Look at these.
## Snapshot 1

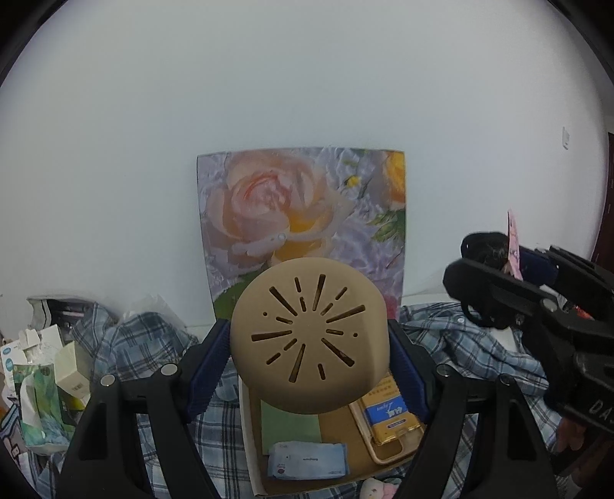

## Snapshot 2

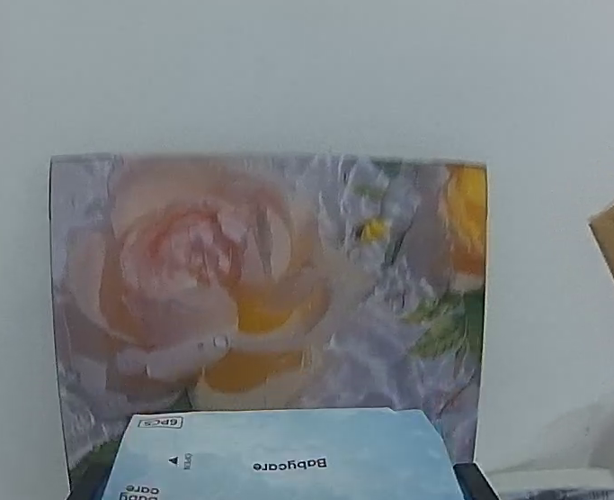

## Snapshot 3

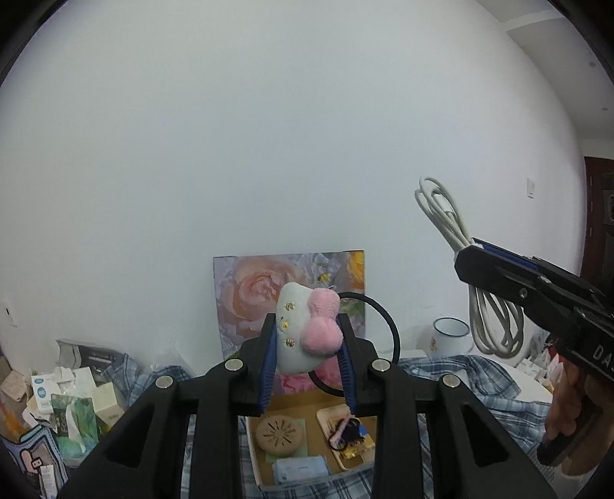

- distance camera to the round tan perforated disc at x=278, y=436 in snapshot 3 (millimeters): 303
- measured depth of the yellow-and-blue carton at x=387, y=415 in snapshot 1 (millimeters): 222
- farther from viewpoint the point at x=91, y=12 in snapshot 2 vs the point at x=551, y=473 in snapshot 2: point at x=551, y=473 in snapshot 2
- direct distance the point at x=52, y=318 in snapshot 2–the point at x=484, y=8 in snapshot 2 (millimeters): 375
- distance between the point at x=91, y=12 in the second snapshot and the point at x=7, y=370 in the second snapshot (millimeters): 253
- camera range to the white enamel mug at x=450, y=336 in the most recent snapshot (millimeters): 473
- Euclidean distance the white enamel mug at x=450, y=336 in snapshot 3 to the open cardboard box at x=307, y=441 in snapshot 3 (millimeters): 401
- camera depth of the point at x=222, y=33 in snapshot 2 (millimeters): 339
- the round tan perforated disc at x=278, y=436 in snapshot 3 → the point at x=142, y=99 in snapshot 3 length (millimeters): 684
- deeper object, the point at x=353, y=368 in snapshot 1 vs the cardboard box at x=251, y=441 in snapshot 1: cardboard box at x=251, y=441 in snapshot 1
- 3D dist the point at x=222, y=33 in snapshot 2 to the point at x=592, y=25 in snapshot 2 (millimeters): 308
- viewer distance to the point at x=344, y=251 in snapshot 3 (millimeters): 465
